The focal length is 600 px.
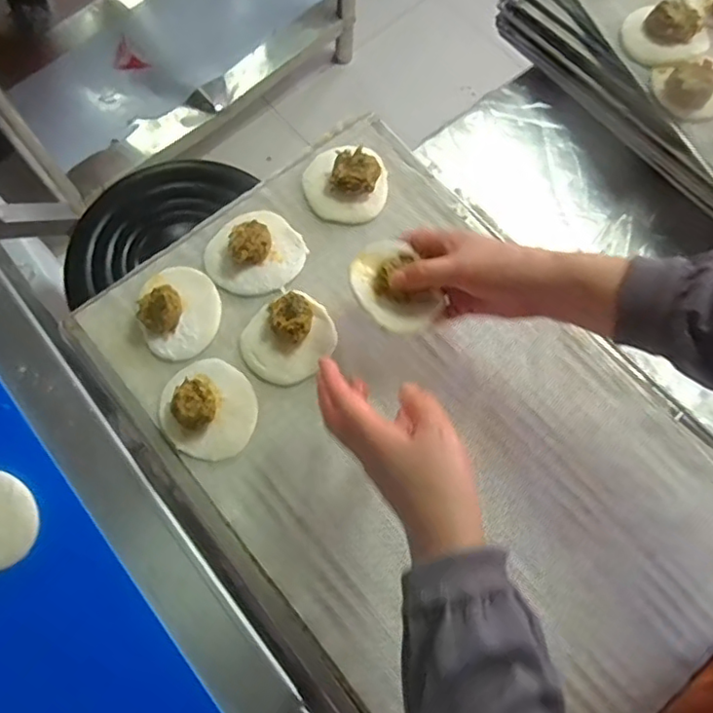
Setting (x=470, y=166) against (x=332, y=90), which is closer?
(x=470, y=166)

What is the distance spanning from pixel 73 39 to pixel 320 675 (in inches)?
66.13

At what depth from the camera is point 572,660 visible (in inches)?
20.36

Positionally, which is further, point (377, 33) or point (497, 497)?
point (377, 33)

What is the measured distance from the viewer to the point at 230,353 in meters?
0.572

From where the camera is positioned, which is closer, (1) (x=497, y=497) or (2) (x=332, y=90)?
(1) (x=497, y=497)

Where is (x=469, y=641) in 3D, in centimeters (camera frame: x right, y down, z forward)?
(6.1, 15.5, 32.9)

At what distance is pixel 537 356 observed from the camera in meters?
0.594

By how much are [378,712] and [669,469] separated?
336mm

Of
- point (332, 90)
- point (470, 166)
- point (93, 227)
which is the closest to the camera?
point (470, 166)

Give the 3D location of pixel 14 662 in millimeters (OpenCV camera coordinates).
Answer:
(-357, 319, 601)

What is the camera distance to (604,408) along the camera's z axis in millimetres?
582

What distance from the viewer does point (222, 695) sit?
0.476 meters

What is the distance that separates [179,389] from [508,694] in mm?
348

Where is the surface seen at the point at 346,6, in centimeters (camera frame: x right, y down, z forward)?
(-2.9, -87.4, 150.8)

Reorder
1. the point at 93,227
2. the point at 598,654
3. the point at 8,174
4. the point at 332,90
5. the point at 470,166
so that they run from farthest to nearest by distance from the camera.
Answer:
the point at 332,90, the point at 8,174, the point at 93,227, the point at 470,166, the point at 598,654

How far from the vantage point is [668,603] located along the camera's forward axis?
0.531 meters

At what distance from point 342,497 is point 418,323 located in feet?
0.560

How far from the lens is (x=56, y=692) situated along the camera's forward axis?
627 millimetres

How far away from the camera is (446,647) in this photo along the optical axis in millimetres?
335

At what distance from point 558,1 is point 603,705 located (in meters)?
0.714

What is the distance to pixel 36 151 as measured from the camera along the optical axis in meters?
1.129

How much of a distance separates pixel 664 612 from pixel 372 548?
0.253 metres
